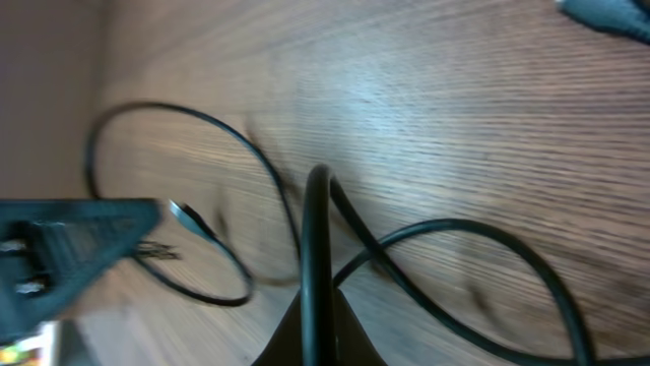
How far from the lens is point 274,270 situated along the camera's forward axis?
254 millimetres

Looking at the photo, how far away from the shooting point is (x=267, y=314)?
260 millimetres

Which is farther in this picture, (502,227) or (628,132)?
(502,227)

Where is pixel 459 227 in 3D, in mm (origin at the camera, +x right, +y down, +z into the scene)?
(66, 22, 158)

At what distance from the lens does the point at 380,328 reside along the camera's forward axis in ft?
0.616

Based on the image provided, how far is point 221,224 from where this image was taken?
31.1cm

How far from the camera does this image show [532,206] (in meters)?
0.138

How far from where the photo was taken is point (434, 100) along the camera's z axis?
0.558 ft

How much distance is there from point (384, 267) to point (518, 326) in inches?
2.70

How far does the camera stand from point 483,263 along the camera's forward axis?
0.150 metres

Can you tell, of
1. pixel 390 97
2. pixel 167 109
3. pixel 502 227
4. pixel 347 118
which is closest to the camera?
pixel 502 227

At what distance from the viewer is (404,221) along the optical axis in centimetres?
17.9

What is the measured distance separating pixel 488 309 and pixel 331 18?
196 millimetres

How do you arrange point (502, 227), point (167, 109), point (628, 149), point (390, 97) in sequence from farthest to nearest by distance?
point (167, 109) > point (390, 97) > point (502, 227) > point (628, 149)

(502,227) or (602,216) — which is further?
(502,227)

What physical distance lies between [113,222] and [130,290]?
1.270ft

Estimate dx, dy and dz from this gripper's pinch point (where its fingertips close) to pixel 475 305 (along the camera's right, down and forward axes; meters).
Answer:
(0.072, 0.023, 0.058)

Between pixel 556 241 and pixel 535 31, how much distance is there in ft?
0.292

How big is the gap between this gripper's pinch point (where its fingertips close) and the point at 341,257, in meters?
0.116

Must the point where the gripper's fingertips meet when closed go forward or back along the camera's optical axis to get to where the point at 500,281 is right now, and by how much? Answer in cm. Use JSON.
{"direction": "forward", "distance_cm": 5.1}

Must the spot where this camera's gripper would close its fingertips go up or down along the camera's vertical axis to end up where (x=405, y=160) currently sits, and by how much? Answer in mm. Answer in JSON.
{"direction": "up", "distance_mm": 47}

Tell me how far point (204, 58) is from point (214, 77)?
0.112 ft

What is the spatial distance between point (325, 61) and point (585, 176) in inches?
6.35

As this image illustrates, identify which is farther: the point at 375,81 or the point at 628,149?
the point at 375,81

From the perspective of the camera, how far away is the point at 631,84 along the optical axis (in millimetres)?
118

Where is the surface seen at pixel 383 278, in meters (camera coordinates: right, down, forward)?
(0.035, 0.054, 0.187)

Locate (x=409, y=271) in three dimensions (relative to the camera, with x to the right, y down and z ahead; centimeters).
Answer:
(4.7, 4.8, 17.6)
